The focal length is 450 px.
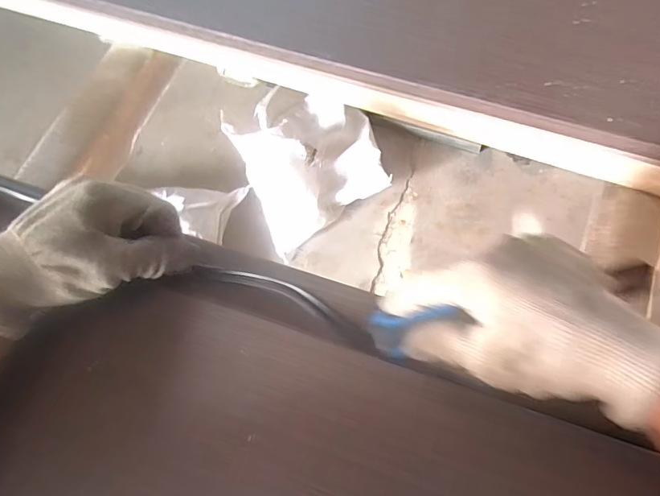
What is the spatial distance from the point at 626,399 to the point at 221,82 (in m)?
1.574

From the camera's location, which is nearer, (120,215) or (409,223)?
(120,215)

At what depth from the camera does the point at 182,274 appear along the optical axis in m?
0.305

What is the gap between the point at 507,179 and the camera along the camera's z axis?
1418 millimetres

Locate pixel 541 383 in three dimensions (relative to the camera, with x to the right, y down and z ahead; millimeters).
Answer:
(101, 65, 206)

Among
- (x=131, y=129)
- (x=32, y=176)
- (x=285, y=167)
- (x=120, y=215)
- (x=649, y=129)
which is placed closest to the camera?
(x=120, y=215)

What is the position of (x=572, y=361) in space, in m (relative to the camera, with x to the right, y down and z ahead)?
(0.111, 0.052, 0.196)

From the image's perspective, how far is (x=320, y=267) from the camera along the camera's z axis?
4.553ft

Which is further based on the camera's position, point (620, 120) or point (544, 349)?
point (620, 120)

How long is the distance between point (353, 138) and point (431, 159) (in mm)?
277

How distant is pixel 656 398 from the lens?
180 mm

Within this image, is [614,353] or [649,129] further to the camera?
[649,129]

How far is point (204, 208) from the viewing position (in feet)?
4.345

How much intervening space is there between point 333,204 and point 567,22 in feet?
3.343

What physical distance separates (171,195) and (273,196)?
282mm

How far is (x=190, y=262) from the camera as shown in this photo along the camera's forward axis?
12.26 inches

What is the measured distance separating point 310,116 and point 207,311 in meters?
1.256

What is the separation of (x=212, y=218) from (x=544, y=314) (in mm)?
1219

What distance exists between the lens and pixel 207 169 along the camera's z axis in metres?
1.517

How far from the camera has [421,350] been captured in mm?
259

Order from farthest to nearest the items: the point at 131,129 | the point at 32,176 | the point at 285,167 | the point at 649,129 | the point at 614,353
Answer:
1. the point at 285,167
2. the point at 131,129
3. the point at 32,176
4. the point at 649,129
5. the point at 614,353

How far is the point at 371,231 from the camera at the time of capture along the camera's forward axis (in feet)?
4.494

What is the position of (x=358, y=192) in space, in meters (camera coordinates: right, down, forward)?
(0.090, -0.167, 1.357)
